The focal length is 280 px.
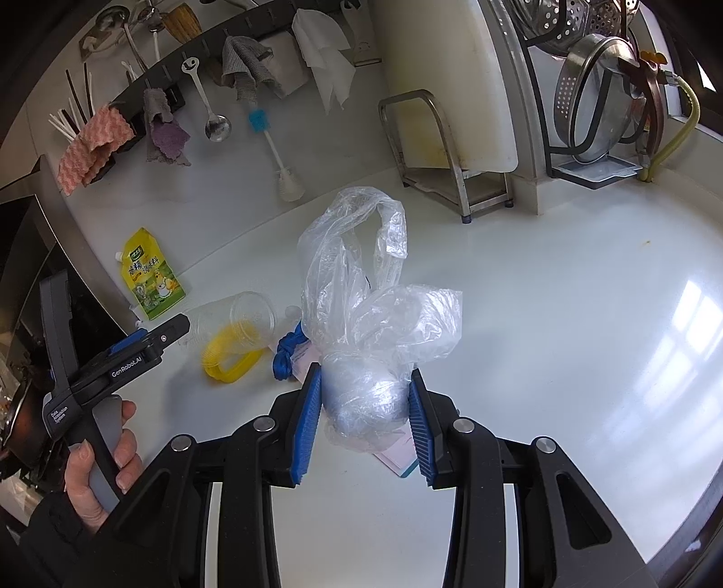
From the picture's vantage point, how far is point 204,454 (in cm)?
6.5

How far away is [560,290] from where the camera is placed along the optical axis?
0.190 meters

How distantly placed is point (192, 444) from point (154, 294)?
560mm

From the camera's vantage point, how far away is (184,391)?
0.264 m

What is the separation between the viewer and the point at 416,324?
0.114 m

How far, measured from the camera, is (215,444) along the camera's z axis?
71mm

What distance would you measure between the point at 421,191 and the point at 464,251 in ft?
0.696

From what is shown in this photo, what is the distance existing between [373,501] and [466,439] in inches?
3.94

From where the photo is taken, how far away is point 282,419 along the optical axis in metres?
0.081

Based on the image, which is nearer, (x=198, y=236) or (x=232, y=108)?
(x=232, y=108)

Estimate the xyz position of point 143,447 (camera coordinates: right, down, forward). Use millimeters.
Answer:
(-253, 160, 215)

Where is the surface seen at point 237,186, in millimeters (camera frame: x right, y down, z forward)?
(-224, -220, 429)

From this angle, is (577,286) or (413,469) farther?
(577,286)

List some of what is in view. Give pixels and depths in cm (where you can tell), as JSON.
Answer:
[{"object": "pot rack", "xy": [601, 104]}, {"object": "clear plastic bag", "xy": [361, 281]}, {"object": "pink card", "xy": [398, 457], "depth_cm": 14.8}, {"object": "cup", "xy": [239, 321], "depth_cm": 20.7}, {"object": "blue cord", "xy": [286, 353]}]

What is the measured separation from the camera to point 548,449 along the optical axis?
59 millimetres

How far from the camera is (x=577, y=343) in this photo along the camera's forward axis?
152 mm

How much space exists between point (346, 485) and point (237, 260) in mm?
466

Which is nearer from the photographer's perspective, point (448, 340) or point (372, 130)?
point (448, 340)
